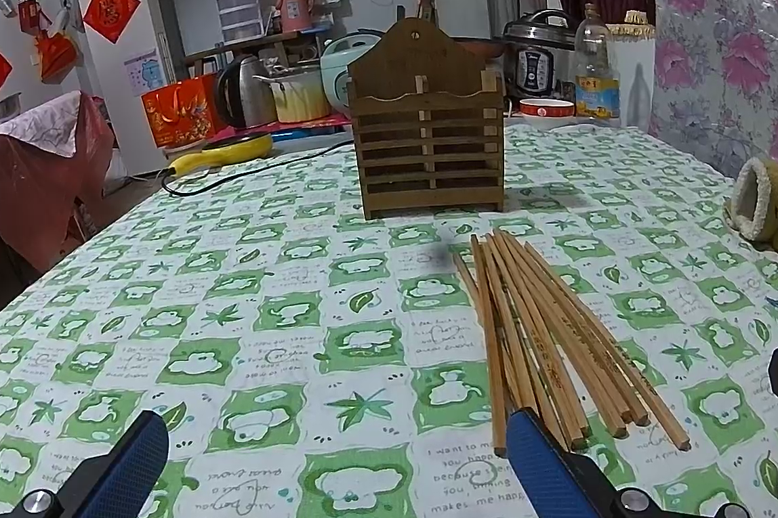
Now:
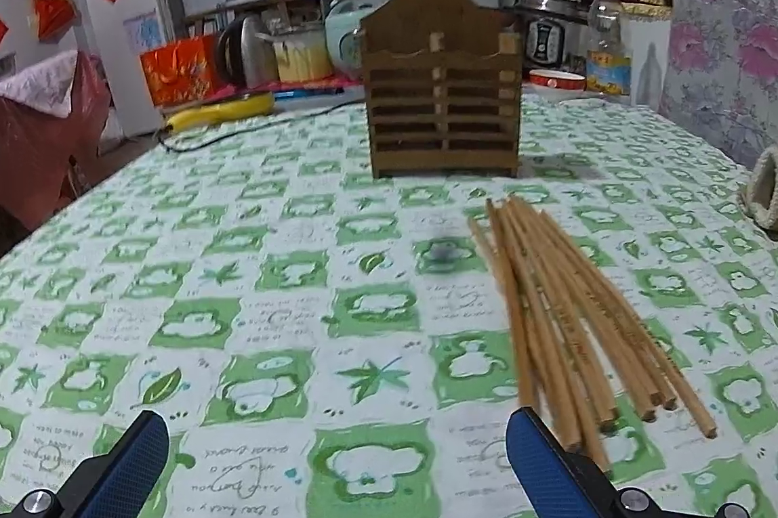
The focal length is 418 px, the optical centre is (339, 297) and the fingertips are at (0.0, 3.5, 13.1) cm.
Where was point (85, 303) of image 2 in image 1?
[96, 343]
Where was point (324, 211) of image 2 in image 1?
[318, 253]
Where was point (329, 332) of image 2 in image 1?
[320, 367]
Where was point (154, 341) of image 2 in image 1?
[161, 378]
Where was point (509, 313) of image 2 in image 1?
[488, 344]
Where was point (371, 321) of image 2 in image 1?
[358, 357]
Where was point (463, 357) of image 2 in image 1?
[442, 386]
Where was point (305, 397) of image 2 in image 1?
[297, 426]
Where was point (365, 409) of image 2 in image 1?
[351, 436]
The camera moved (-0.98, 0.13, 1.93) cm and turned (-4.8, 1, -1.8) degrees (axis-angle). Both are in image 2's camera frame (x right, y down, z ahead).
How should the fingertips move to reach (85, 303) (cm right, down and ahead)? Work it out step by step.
Match in image 1: (96, 343)
Lens distortion: too large to triangulate
Depth by eye ≈ 24.3 cm
Right of the camera ≈ -17.0 cm
Down from the camera ≈ 0.4 cm
From the fingertips = (right, down, depth) - fingertips = (-17.0, 0.4, 24.3) - (0.0, 3.5, 13.1) = (-17.0, -3.1, 11.2) cm
Would closing now pinch that exact spot? no
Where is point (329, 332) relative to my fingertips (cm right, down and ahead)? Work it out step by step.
Match in image 1: (320, 367)
Lens distortion: small
With the camera's turn undone = (320, 367) rotated by (4.8, -1, 1.8) degrees = (311, 331)
Disparity in x = 311 - 329 = -18 px
Pixels from centre = 311 - 339 = -28 px
Depth = (focal length · move right - pixels from centre · move ahead) / disparity = (418 · (-0.98) - (-28) · 1.93) / (-18) = (-409.64 - (-54.04)) / (-18) = -355.6 / (-18) = 19.8 cm
Right of the camera = (x - centre x) · depth / focal length = (329 - 339) · 19.8 / 418 = -0.5 cm
Down from the camera = (y - centre y) · depth / focal length = (332 - 297) · 19.8 / 418 = 1.7 cm
From the fingertips = (right, down, depth) - fingertips = (-0.5, 1.7, 19.8) - (0.0, 3.5, 13.1) = (-0.5, -1.8, 6.7) cm
Would closing now pinch that exact spot? no
